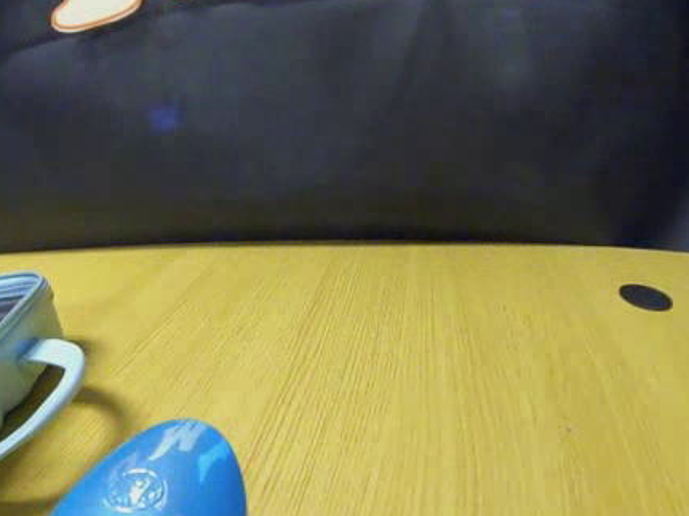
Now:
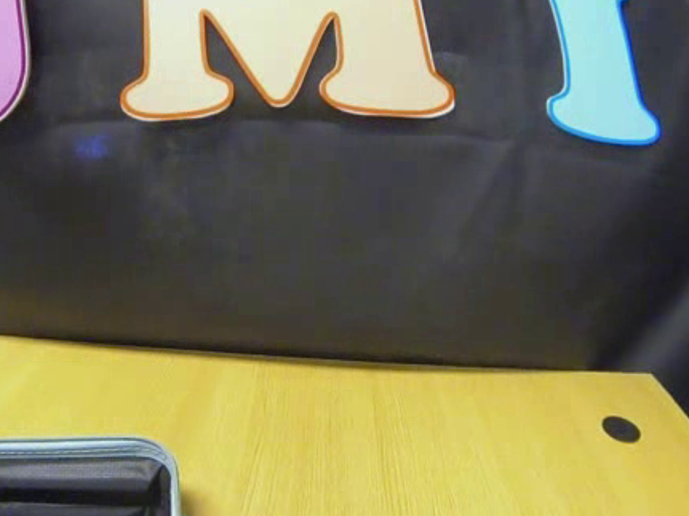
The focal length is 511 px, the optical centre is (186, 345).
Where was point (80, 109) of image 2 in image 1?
[29, 36]
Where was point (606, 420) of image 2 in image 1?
[626, 289]
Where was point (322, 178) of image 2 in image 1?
[239, 51]
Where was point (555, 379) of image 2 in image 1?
[566, 251]
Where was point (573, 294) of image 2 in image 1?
[558, 144]
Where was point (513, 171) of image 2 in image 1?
[440, 17]
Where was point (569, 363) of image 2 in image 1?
[584, 234]
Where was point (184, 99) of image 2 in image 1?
[101, 9]
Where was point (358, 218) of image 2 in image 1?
[284, 83]
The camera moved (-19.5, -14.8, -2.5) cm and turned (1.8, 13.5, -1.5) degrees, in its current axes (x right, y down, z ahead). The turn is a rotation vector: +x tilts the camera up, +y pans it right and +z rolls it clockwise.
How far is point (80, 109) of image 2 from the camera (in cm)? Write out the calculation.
Match in image 1: (29, 36)
Lens distortion: too large to triangulate
Estimated depth ≈ 51.6 cm
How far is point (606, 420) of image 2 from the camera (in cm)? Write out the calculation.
Match in image 1: (626, 289)
Lens distortion: too large to triangulate
Estimated depth ≈ 46.7 cm
